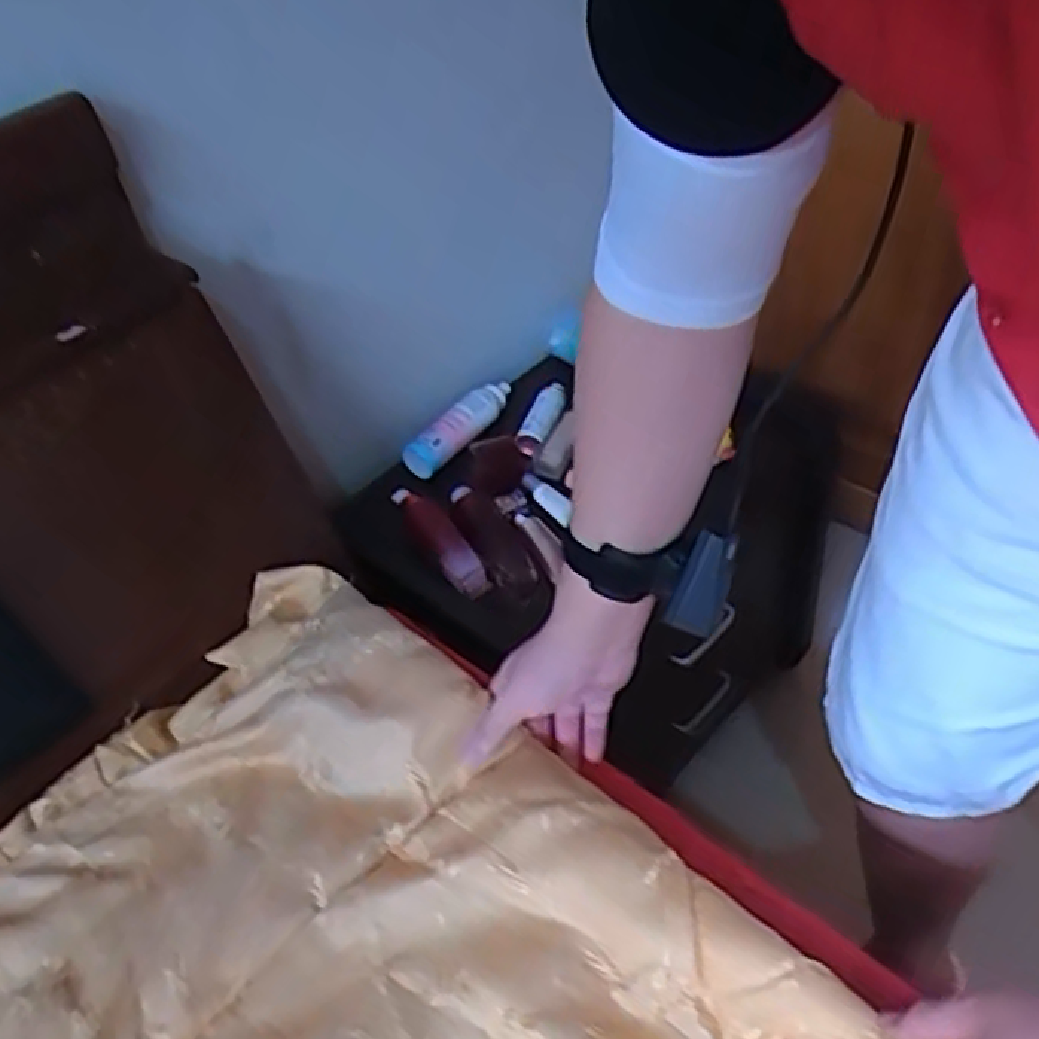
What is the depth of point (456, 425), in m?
1.07
